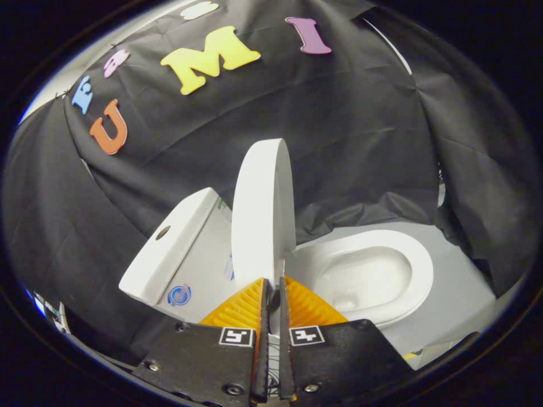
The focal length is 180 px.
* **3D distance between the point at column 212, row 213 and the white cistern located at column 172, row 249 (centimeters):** 16.2
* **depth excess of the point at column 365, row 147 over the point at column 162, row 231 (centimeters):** 45.8
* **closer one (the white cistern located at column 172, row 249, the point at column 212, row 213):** white cistern located at column 172, row 249
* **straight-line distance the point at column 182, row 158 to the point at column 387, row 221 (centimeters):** 123.2
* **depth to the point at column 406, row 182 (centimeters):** 81.5
